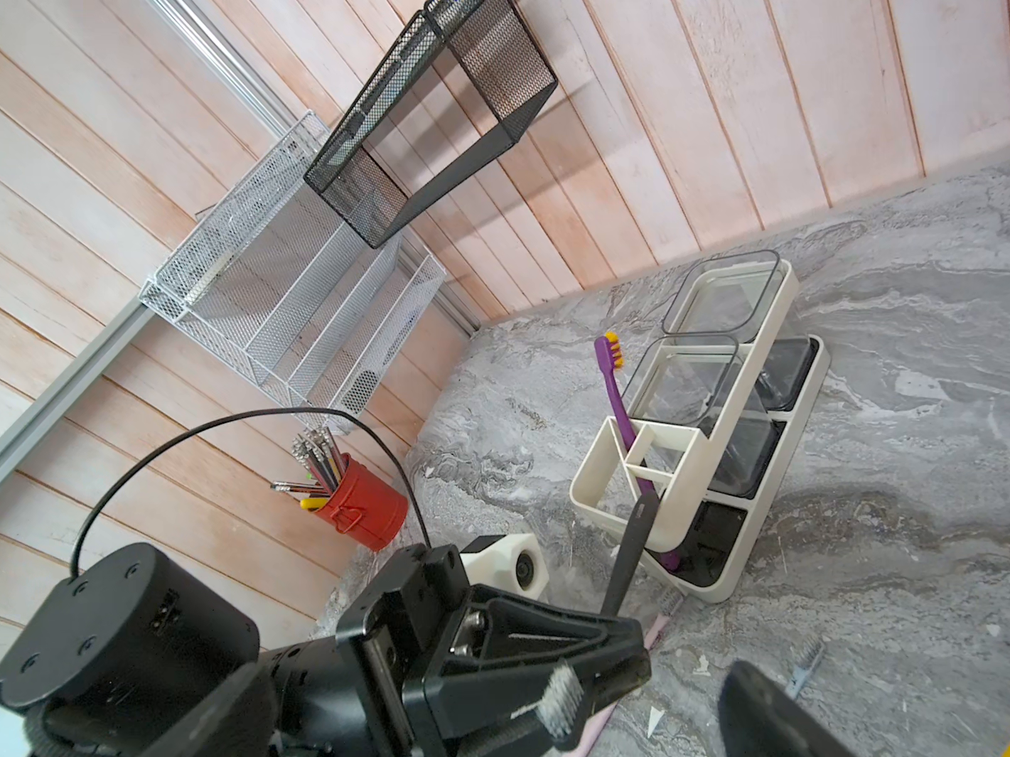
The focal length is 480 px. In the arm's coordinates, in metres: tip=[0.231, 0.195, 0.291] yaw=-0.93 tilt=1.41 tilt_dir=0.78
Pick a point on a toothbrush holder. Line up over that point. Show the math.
Toothbrush holder: pixel (694, 458)
Spot straight below the gripper: below the image
Gap right in the image ≈ 0.020 m
Gap up in the image ≈ 0.191 m
Image right, in the arm's axes = (cos(yaw), sin(yaw)) = (cos(-0.93), sin(-0.93)) = (0.598, -0.802)
Image up, in the arm's axes = (-sin(yaw), cos(yaw)) = (0.802, 0.598)
Move = gap right × image right + gap up × image up = 0.020 × (0.598, -0.802) + 0.191 × (0.802, 0.598) = (0.165, 0.098) m
Target = tip + move = (0.231, 0.195) + (0.165, 0.098) = (0.396, 0.293) m
Distance to move = √(0.165² + 0.098²) = 0.192 m
Lined up already (within 0.02 m)? 0.192 ≥ 0.02, so no
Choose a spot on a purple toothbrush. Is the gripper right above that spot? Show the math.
Purple toothbrush: pixel (617, 398)
Spot straight below the gripper: below the image
Gap right in the image ≈ -0.009 m
Gap up in the image ≈ 0.249 m
Image right, in the arm's axes = (cos(yaw), sin(yaw)) = (cos(-0.93), sin(-0.93)) = (0.598, -0.802)
Image up, in the arm's axes = (-sin(yaw), cos(yaw)) = (0.802, 0.598)
Move = gap right × image right + gap up × image up = -0.009 × (0.598, -0.802) + 0.249 × (0.802, 0.598) = (0.194, 0.156) m
Target = tip + move = (0.231, 0.195) + (0.194, 0.156) = (0.425, 0.351) m
Distance to move = √(0.194² + 0.156²) = 0.249 m
Lined up (within 0.02 m)? 0.249 ≥ 0.02, so no
